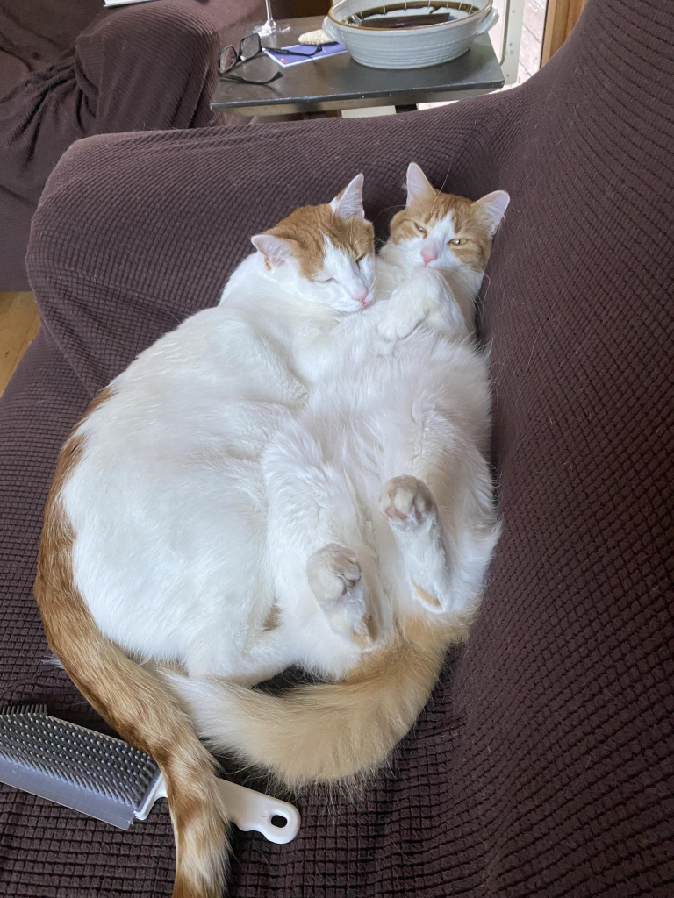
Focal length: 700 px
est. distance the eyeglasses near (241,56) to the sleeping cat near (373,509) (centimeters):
105.4
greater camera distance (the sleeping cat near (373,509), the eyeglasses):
eyeglasses
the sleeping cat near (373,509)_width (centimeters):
20.5
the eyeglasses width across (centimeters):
11.6
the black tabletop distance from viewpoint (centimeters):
117.0
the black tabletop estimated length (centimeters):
47.8
